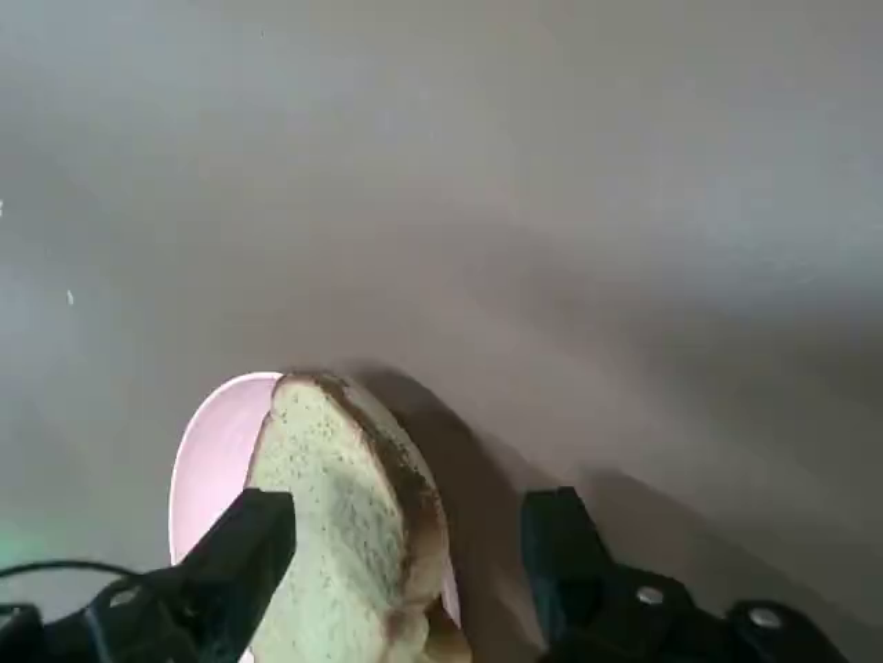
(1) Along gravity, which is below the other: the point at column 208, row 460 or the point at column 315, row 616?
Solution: The point at column 208, row 460.
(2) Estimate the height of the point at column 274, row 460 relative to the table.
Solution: 4.7 centimeters.
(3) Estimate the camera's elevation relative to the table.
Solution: 18.5 centimeters.
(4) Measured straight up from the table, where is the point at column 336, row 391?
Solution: 4.7 centimeters.
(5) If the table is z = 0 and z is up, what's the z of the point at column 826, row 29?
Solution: 0.0 centimeters.
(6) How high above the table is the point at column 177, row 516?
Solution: 2.9 centimeters.
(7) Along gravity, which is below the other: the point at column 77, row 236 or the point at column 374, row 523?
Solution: The point at column 77, row 236.
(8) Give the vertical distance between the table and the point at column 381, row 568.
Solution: 5.8 centimeters.
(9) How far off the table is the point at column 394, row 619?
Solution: 5.7 centimeters.
